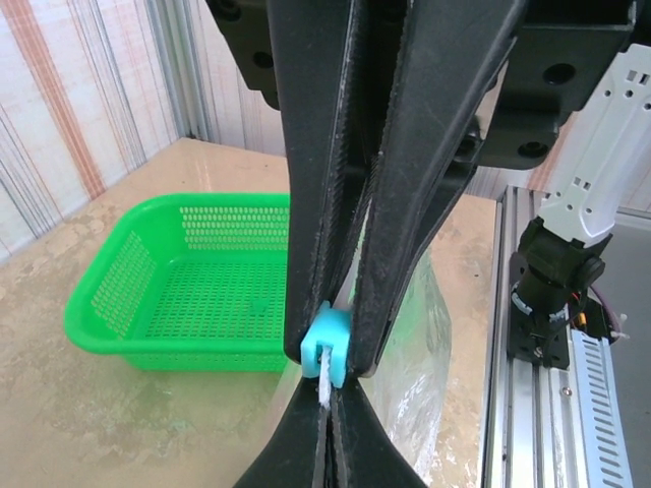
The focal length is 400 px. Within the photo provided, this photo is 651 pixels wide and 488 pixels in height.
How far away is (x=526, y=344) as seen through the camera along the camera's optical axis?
49.2 centimetres

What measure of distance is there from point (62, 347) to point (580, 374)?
0.633m

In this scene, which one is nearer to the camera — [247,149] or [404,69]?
[404,69]

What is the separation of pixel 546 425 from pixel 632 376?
14.4 cm

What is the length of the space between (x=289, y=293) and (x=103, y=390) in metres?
0.465

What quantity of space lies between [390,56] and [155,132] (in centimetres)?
89.5

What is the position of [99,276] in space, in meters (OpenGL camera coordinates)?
(-0.258, -0.040, -0.456)

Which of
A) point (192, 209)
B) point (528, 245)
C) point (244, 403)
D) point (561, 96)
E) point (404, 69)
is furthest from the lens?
point (192, 209)

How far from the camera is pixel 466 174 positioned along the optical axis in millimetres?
115

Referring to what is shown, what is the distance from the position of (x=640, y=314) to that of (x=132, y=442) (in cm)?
65.9

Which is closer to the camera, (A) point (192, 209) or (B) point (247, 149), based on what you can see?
(A) point (192, 209)

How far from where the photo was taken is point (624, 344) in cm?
50.6

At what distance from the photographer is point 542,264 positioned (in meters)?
0.465

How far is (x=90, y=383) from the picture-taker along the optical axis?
453mm

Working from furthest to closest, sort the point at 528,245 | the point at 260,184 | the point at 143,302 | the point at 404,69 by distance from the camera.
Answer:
the point at 260,184 > the point at 143,302 > the point at 528,245 > the point at 404,69

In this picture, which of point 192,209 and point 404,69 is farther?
point 192,209

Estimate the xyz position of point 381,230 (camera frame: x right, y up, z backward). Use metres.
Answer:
(0.011, 0.002, -0.074)

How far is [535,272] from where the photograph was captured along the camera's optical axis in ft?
1.621

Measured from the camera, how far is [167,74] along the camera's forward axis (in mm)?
865

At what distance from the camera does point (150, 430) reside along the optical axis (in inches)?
16.28

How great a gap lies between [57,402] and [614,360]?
0.661 metres

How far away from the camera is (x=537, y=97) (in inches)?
4.25

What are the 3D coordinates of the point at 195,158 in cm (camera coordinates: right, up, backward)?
(-27.1, 18.0, -85.3)
